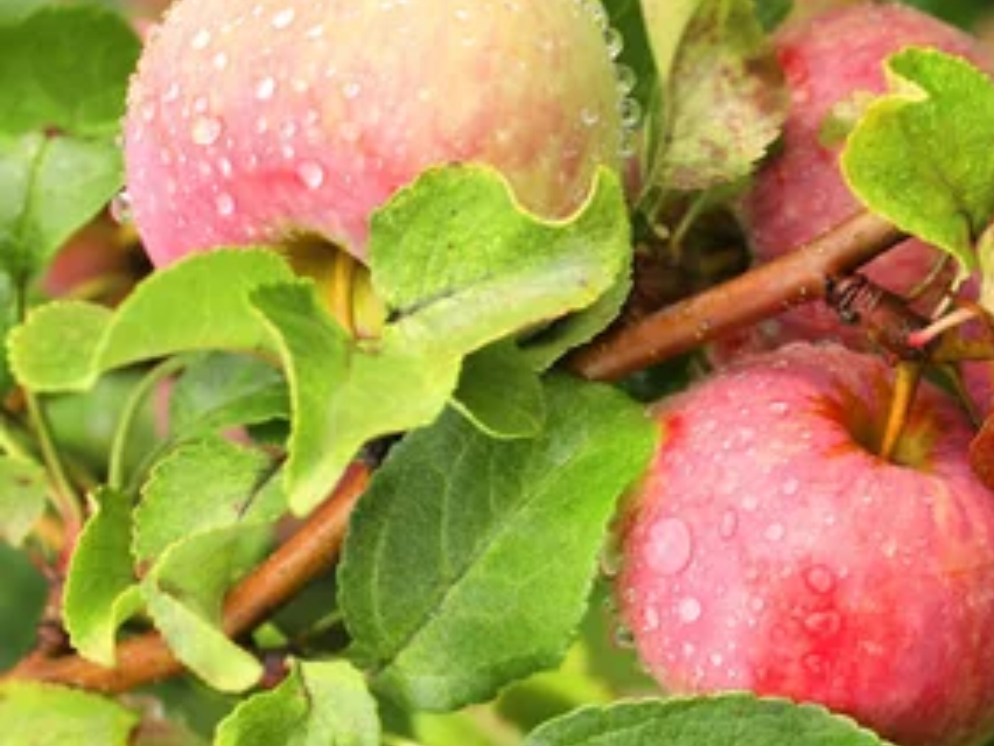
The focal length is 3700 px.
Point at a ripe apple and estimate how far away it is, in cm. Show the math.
Location: (362, 89)
Edge pixels: (124, 134), (607, 47)
Size in pixels = sqrt((607 - 124)^2 + (134 - 47)^2) = 491 px
Real size ≈ 6.7 cm
Depth = focal length * real size / size in pixels = 3700 * 6.7 / 491 = 50.5 cm
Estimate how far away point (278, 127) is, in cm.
50.4
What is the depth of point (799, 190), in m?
0.550
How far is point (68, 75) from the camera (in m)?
0.606
